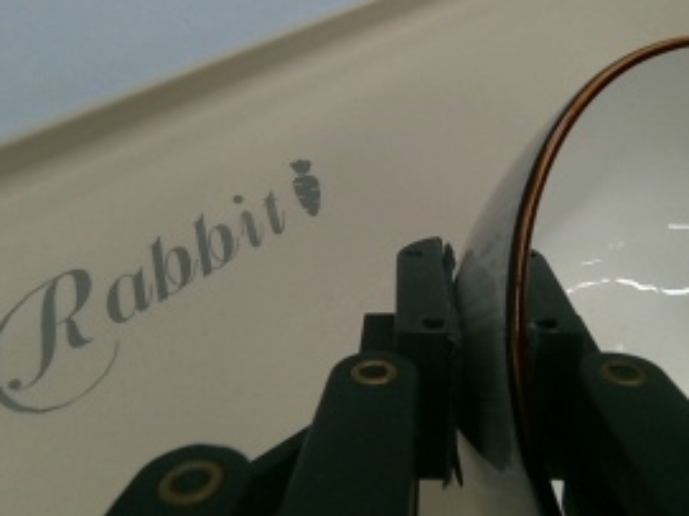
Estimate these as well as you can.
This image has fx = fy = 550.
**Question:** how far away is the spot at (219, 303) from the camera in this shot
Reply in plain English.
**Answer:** I'd say 160 millimetres.

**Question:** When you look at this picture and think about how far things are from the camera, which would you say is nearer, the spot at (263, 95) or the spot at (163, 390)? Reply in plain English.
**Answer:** the spot at (163, 390)

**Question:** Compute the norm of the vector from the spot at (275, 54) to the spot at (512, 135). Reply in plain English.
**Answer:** Roughly 89 millimetres in a straight line.

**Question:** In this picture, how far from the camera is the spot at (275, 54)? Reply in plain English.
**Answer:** 189 millimetres.

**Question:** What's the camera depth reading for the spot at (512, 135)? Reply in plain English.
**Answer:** I'd say 200 millimetres.

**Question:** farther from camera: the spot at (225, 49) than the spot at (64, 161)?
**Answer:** Yes.

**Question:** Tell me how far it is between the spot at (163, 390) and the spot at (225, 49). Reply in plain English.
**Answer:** It's about 117 millimetres.

